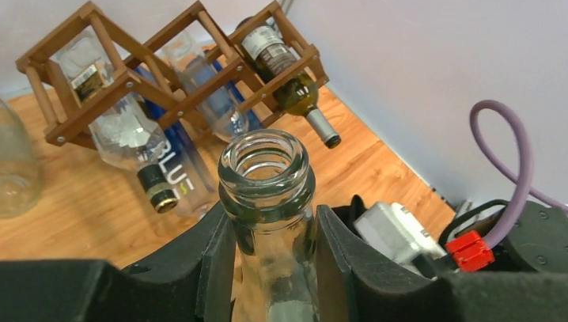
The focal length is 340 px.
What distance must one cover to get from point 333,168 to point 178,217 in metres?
0.360

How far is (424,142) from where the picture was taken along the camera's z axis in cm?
90.6

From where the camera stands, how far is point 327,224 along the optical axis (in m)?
0.113

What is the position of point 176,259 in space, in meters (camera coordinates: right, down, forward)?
(-0.026, 0.023, 0.080)

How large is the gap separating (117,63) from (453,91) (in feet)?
2.381

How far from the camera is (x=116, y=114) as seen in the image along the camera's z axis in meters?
0.415

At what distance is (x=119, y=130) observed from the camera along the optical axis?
16.10 inches

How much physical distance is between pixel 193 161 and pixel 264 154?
1.342ft

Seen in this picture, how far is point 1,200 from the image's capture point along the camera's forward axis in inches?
17.77

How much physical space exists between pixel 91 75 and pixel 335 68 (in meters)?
0.691

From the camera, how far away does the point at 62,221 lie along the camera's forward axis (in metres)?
0.484

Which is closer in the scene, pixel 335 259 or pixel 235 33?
pixel 335 259

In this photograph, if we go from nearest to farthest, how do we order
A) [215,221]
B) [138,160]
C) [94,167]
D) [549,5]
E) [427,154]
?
[215,221], [138,160], [94,167], [549,5], [427,154]

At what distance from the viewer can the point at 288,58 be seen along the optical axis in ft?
1.935

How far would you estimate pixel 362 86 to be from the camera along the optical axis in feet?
3.126

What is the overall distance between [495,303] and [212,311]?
7.2cm

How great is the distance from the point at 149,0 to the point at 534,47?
75.7cm

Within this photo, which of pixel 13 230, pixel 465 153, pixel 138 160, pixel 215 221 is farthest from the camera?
pixel 465 153

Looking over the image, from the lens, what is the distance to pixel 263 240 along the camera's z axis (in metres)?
0.122

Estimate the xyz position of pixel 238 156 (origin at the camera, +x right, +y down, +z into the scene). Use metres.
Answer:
(-0.016, -0.002, 0.120)

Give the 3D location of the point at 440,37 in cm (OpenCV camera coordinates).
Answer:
(35.2, -27.8, 77.4)

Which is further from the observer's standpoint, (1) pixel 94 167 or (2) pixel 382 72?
(2) pixel 382 72

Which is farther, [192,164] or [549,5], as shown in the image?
[549,5]
